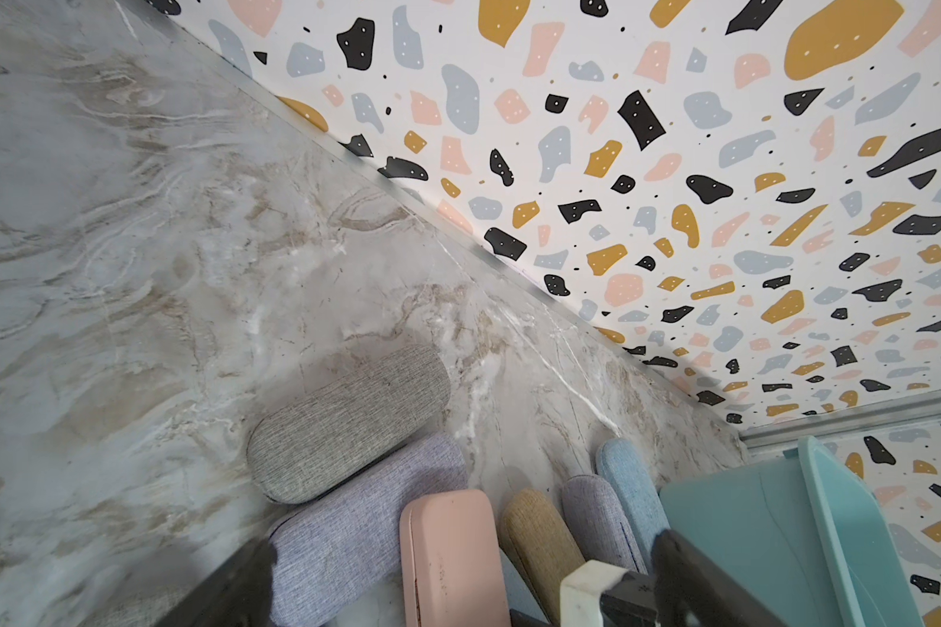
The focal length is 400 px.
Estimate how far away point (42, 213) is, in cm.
23.5
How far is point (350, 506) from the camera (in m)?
0.25
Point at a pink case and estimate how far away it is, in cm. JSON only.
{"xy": [457, 611], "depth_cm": 24.1}
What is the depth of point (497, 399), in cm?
40.3
